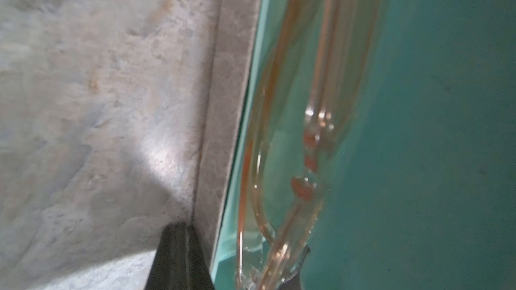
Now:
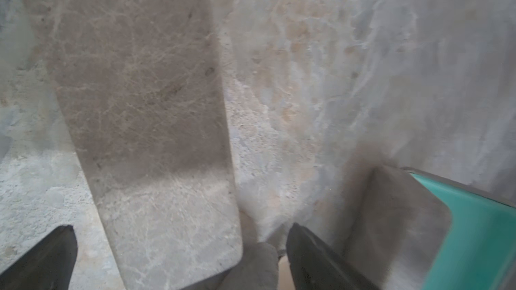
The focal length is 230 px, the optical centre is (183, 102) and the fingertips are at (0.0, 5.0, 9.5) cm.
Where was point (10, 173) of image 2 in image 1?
[75, 203]
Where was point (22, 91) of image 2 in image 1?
[125, 72]
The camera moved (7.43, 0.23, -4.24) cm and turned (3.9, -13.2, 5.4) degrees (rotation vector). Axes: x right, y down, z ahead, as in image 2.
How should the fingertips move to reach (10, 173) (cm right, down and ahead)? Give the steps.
Match in image 1: (75, 203)
Lens distortion: small
Without the rotation = (75, 203) rotated by (-3.9, 13.2, -5.4) degrees = (142, 221)
Parallax in x = 142 - 10 = 132 px
Pixels from centre = 142 - 183 = -41 px
Depth = (focal length · move right - pixels from centre · move ahead) / parallax = (230 · 7.43 - (-41) · (-4.24)) / 132 = (1708.9 - 173.84) / 132 = 1535.06 / 132 = 11.6 cm
Right of the camera ≈ -8.7 cm
Down from the camera ≈ 3.4 cm
From the fingertips = (right, down, depth) - fingertips = (-8.7, 3.4, 11.6) - (0.0, 5.0, 9.5) = (-8.7, -1.6, 2.1) cm
Between the fingers? no
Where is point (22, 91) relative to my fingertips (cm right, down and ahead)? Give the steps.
Match in image 1: (125, 72)
Lens distortion: small
Without the rotation = (125, 72) rotated by (-3.9, 13.2, -5.4) degrees = (178, 91)
Parallax in x = 178 - 22 = 156 px
Pixels from centre = 178 - 183 = -5 px
Depth = (focal length · move right - pixels from centre · move ahead) / parallax = (230 · 7.43 - (-5) · (-4.24)) / 156 = (1708.9 - 21.2) / 156 = 1687.7 / 156 = 10.8 cm
Right of the camera = (x - centre x) · depth / focal length = (22 - 183) · 10.8 / 230 = -7.6 cm
Down from the camera = (y - centre y) · depth / focal length = (91 - 102) · 10.8 / 230 = -0.5 cm
From the fingertips = (right, down, depth) - fingertips = (-7.6, -0.5, 10.8) - (0.0, 5.0, 9.5) = (-7.6, -5.5, 1.3) cm
Between the fingers? no
